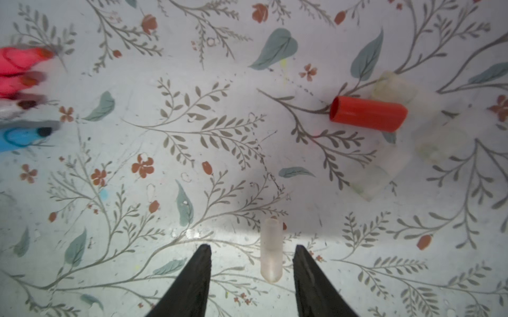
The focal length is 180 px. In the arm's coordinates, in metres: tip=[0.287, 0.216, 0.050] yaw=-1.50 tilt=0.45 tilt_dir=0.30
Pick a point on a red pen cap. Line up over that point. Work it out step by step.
Red pen cap: pixel (374, 115)
Going straight down, the gripper lands at: (255, 227)
Offset right in the image ≈ 0.071 m
Offset up in the image ≈ 0.072 m
Image right, in the arm's axes = (cos(yaw), sin(yaw)) = (cos(-1.50), sin(-1.50)) = (0.071, -0.997)
Image up, in the arm's axes = (-sin(yaw), cos(yaw)) = (0.997, 0.071)
Move = offset right * image right + offset up * image up = 0.071 * (0.071, -0.997) + 0.072 * (0.997, 0.071) = (0.077, -0.066) m
Target = tip + move = (0.287, 0.216) + (0.077, -0.066) = (0.364, 0.150) m
Length of the move = sqrt(0.077^2 + (-0.066)^2) = 0.101 m
Lined up to begin with (within 0.02 m)? 0.101 >= 0.02, so no
